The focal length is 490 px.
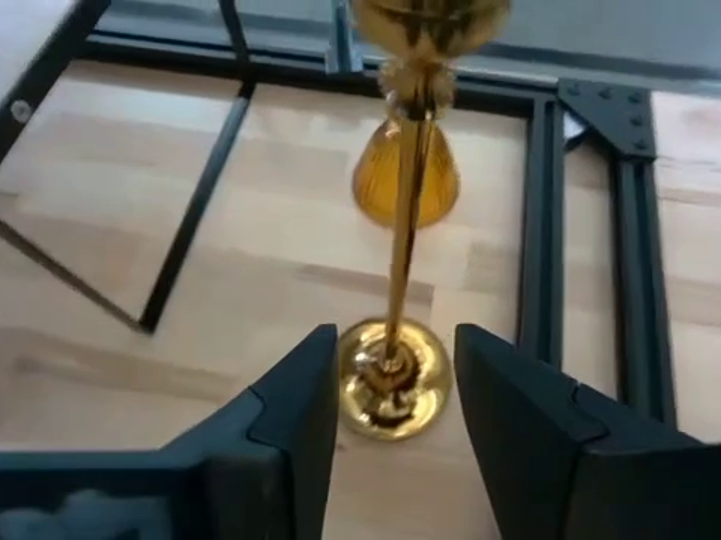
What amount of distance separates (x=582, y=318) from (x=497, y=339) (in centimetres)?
19.9

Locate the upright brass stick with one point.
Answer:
[400, 225]

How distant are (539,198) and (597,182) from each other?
4.7cm

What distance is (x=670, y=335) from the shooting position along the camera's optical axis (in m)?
0.26

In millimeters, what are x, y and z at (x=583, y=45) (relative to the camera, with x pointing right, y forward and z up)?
(720, 1561, 725)

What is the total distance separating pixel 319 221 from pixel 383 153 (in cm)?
5.9

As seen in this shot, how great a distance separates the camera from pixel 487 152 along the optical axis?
1.072 feet

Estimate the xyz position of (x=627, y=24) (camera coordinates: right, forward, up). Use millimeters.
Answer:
(886, 1602, 816)

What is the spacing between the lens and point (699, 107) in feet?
1.11

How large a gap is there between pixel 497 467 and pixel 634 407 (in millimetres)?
186

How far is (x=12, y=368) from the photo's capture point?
0.879 feet

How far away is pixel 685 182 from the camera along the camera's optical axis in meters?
0.31

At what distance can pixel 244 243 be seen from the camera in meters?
0.30

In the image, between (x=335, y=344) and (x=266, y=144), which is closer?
(x=335, y=344)

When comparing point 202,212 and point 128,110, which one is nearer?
point 202,212

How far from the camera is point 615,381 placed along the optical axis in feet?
0.83

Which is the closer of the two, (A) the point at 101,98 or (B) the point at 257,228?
(B) the point at 257,228

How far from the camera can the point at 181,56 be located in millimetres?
360
